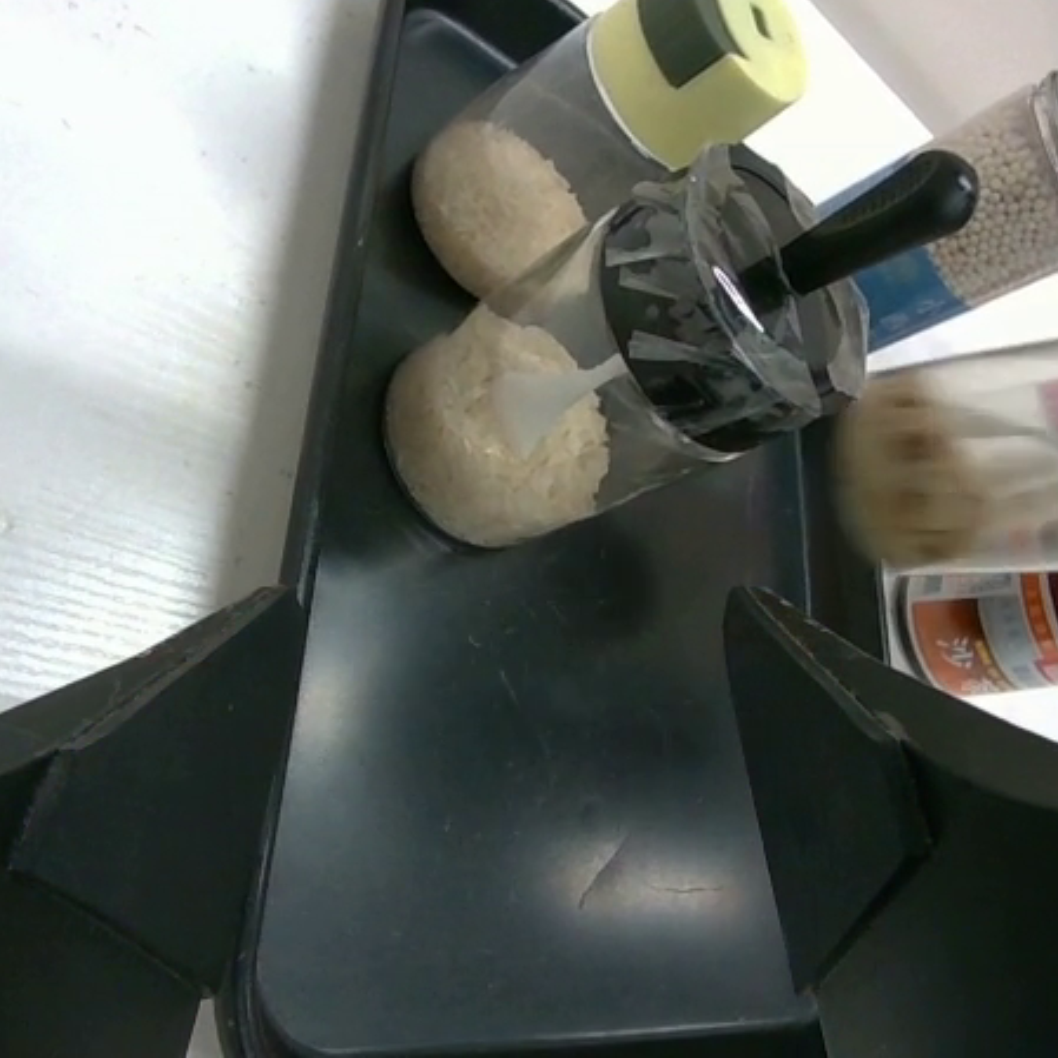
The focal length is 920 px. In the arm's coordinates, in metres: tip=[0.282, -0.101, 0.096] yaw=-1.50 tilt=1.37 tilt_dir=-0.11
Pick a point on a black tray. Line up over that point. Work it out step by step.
Black tray: pixel (517, 858)
Where the gripper would land: (272, 694)
Offset right in the image ≈ 0.073 m
Offset up in the image ≈ -0.032 m
Image right, in the arm's axes = (cos(yaw), sin(yaw)) = (cos(-1.50), sin(-1.50)) = (0.071, -0.997)
Image up, in the arm's axes = (-sin(yaw), cos(yaw)) = (0.997, 0.071)
Move = offset right · image right + offset up · image up = 0.073 · (0.071, -0.997) + (-0.032) · (0.997, 0.071) = (-0.027, -0.075) m
Target = tip + move = (0.282, -0.101) + (-0.027, -0.075) = (0.255, -0.176) m
Distance to move = √((-0.027)² + (-0.075)²) = 0.080 m
Lined up to begin with (within 0.02 m)? 0.080 ≥ 0.02, so no
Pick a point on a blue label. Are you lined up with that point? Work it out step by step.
Blue label: pixel (910, 298)
Where the gripper would land: (272, 694)
Offset right in the image ≈ 0.172 m
Offset up in the image ≈ 0.146 m
Image right, in the arm's axes = (cos(yaw), sin(yaw)) = (cos(-1.50), sin(-1.50)) = (0.071, -0.997)
Image up, in the arm's axes = (-sin(yaw), cos(yaw)) = (0.997, 0.071)
Move = offset right · image right + offset up · image up = 0.172 · (0.071, -0.997) + 0.146 · (0.997, 0.071) = (0.158, -0.161) m
Target = tip + move = (0.282, -0.101) + (0.158, -0.161) = (0.440, -0.262) m
Distance to move = √(0.158² + (-0.161)²) = 0.226 m
Lined up (within 0.02 m)? 0.226 ≥ 0.02, so no
